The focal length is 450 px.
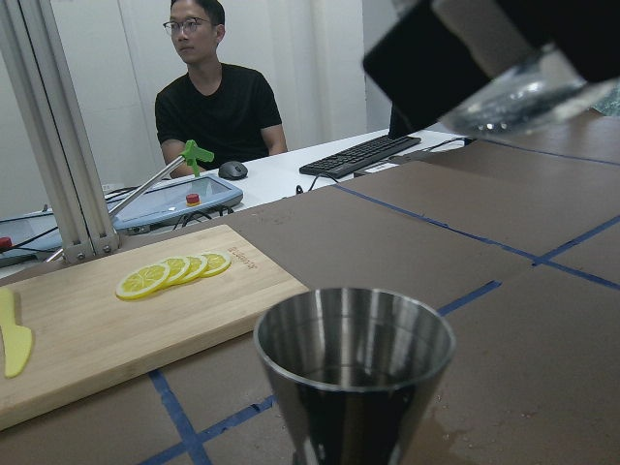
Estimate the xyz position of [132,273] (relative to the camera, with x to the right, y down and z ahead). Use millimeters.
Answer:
(-197, 43, 497)

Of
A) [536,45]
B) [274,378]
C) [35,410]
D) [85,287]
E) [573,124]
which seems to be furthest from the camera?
[573,124]

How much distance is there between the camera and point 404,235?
22.99 inches

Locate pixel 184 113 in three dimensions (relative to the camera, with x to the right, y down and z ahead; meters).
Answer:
(-0.476, -0.458, 1.702)

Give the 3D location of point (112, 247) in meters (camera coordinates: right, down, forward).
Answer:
(-0.263, 0.017, 0.599)

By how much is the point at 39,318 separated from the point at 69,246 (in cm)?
15.5

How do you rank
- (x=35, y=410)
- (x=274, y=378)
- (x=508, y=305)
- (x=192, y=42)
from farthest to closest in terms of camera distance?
(x=192, y=42)
(x=508, y=305)
(x=35, y=410)
(x=274, y=378)

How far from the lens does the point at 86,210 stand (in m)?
0.571

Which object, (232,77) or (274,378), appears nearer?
(274,378)

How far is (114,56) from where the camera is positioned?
2229 millimetres

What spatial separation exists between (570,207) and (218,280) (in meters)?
0.484

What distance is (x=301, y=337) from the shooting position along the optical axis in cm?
13.2

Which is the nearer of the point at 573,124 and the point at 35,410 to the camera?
the point at 35,410

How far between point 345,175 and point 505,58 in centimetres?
107.9

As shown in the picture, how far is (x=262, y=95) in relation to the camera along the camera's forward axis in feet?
5.664

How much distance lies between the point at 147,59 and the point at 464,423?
2.447 meters

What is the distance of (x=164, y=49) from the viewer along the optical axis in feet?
7.682

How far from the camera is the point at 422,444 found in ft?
0.945

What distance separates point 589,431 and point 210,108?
163.8 centimetres

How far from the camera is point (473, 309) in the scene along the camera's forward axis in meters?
0.418

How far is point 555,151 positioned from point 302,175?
0.622 m

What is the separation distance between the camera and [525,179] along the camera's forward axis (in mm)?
742

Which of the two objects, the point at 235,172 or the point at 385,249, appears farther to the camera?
the point at 235,172
